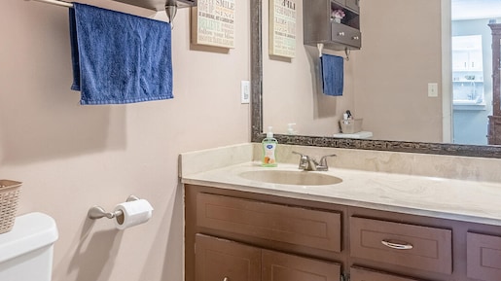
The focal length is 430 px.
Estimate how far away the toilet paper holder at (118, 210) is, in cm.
150.8
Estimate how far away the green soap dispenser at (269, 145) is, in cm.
218.4
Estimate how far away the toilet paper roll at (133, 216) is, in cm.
150.5
